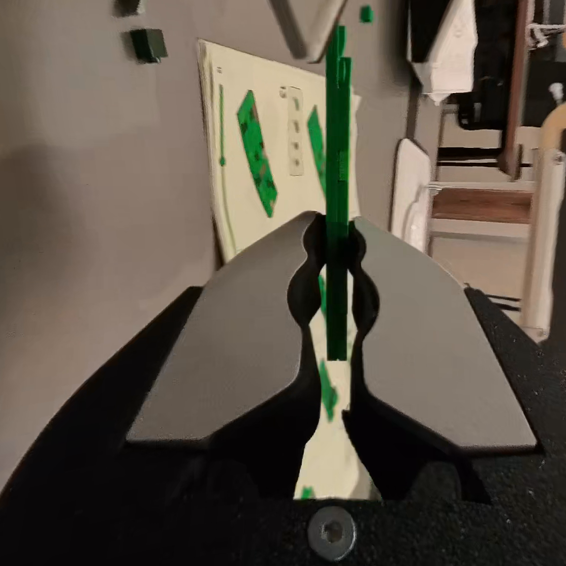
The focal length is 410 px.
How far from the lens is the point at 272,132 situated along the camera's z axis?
0.235 m

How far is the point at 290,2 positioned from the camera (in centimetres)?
8.2

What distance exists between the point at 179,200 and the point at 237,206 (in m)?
0.038

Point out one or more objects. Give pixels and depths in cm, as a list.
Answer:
- plate (336, 164): 10.6 cm

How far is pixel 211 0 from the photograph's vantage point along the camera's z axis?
18.3 centimetres

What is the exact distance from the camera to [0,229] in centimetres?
13.2

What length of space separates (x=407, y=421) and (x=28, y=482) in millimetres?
56

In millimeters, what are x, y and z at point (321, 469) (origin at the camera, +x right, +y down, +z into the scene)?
(36, 156, 360)

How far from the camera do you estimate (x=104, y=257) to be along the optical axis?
0.161 m

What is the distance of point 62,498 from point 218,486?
2.1 centimetres

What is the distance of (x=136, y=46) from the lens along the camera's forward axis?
0.509 feet

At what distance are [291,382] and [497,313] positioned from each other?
0.046 m

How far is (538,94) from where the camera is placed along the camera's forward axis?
220.7 cm

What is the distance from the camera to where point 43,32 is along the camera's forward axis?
0.131 metres

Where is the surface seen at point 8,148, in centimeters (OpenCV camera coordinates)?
(-7.9, -4.1, 12.9)
